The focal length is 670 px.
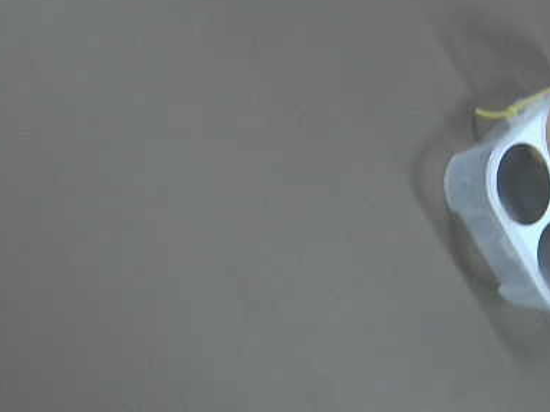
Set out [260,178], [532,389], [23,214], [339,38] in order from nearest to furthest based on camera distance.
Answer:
1. [23,214]
2. [260,178]
3. [339,38]
4. [532,389]

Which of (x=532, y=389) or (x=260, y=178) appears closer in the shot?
(x=260, y=178)

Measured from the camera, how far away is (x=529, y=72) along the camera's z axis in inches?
15.27

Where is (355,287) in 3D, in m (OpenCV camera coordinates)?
(0.039, 0.040, 0.329)

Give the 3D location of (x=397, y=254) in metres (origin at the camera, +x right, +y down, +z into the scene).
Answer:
(0.062, 0.025, 0.341)

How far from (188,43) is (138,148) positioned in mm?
54

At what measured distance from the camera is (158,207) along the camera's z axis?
0.289 meters

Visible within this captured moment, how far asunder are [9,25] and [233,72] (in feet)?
0.321

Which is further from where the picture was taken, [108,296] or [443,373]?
[443,373]

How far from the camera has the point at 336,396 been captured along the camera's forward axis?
1.052 ft

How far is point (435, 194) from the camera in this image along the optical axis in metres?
0.354

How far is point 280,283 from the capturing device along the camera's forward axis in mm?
312

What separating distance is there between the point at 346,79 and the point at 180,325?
0.478 feet

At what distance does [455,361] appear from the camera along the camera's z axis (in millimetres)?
352

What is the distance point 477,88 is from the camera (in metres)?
0.371

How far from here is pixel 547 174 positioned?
352 mm

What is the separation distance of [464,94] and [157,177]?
17.9cm

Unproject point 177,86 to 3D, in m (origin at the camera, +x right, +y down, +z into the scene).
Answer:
(-0.044, -0.053, 0.297)

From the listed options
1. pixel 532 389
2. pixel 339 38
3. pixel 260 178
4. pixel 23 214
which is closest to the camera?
pixel 23 214

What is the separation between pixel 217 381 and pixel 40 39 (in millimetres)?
164

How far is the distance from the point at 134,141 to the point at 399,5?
16.2cm

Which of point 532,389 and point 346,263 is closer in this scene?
point 346,263

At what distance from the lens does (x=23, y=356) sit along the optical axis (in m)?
0.262
